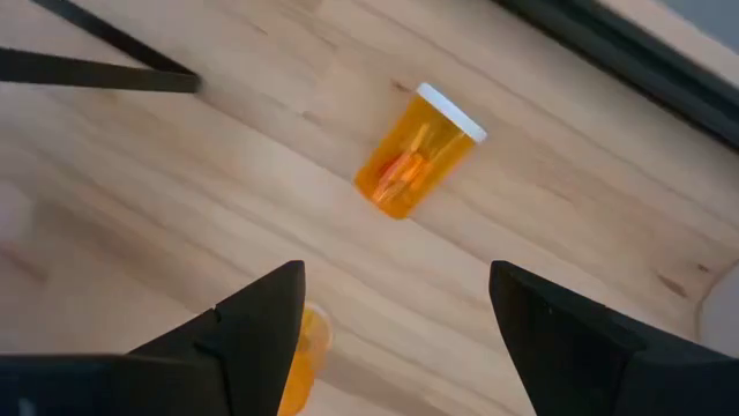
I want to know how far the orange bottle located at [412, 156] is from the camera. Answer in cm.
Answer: 22.6
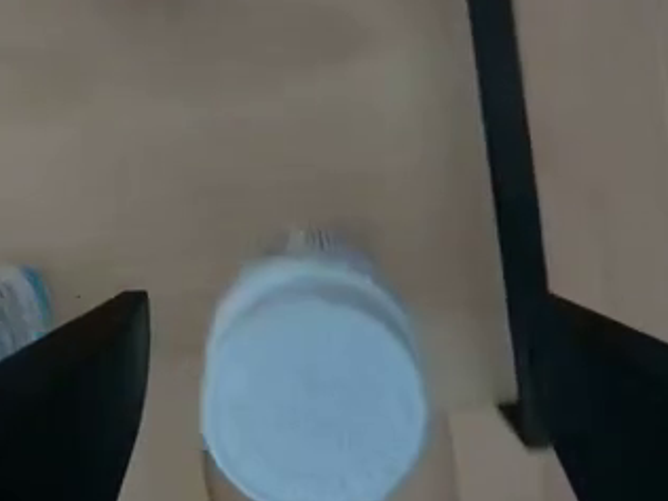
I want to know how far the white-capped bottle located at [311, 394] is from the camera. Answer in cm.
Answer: 13.5
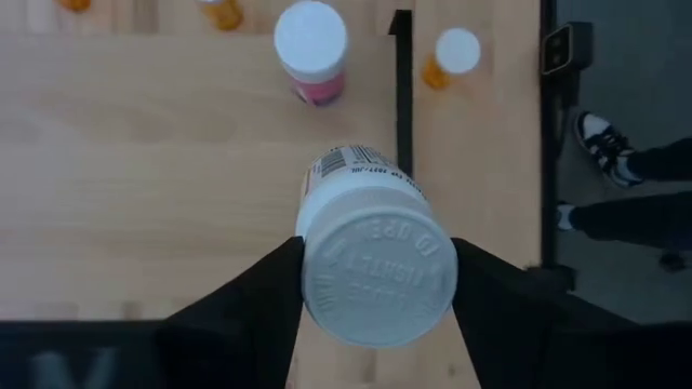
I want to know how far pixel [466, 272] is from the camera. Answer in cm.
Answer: 9.1
